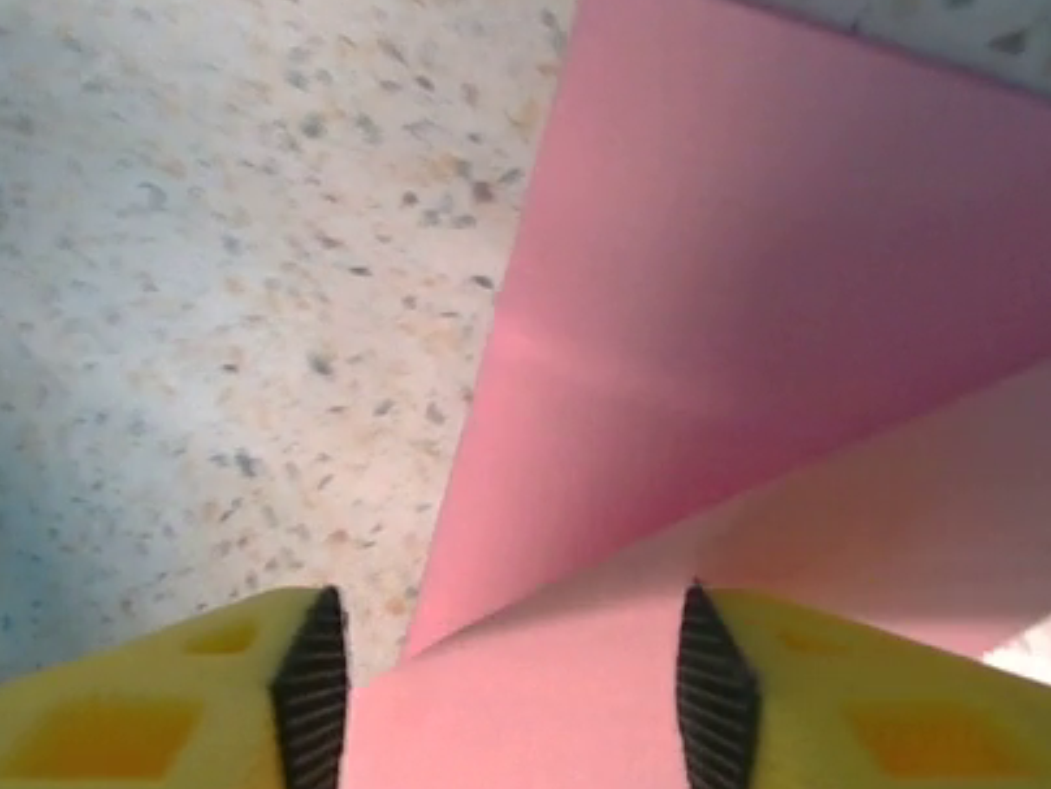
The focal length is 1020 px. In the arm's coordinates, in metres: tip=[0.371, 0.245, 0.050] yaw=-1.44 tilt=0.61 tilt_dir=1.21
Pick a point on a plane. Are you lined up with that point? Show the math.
Plane: at (885, 329)
Going straight down, the gripper lands at: (654, 512)
Gap right in the picture ≈ 0.025 m
Gap up in the picture ≈ 0.026 m
Picture right, in the arm's axes = (cos(yaw), sin(yaw)) = (cos(-1.44), sin(-1.44)) = (0.130, -0.991)
Picture up, in the arm's axes = (-sin(yaw), cos(yaw)) = (0.991, 0.130)
Move = gap right × picture right + gap up × picture up = 0.025 × (0.130, -0.991) + 0.026 × (0.991, 0.130) = (0.029, -0.021) m
Target = tip + move = (0.371, 0.245) + (0.029, -0.021) = (0.400, 0.224) m
Length of the move = √(0.029² + (-0.021)²) = 0.036 m
Lined up (within 0.02 m)? 0.036 ≥ 0.02, so no
